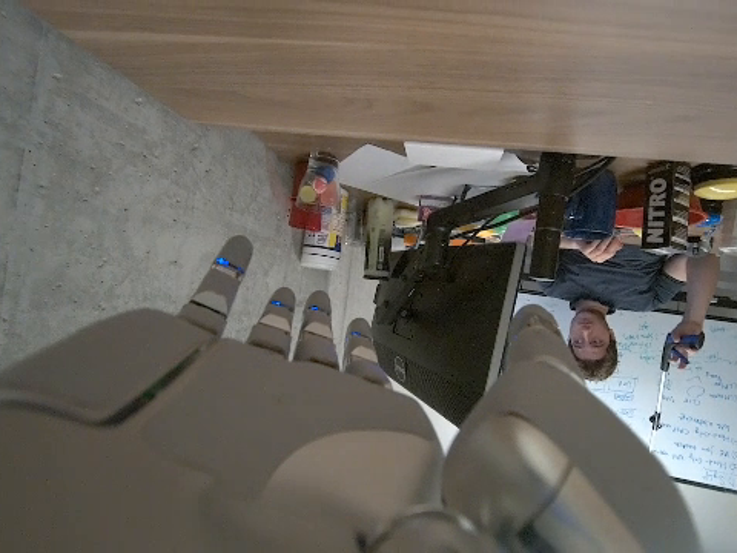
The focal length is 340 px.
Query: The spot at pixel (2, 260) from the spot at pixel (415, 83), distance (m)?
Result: approx. 0.406 m
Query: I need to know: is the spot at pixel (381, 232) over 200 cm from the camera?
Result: no
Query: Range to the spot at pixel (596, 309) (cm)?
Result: approx. 136.7 cm
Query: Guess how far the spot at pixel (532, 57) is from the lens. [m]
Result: approx. 0.265 m
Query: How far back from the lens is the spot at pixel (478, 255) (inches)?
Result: approx. 29.3 in
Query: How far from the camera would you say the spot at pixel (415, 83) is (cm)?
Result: approx. 32.3 cm
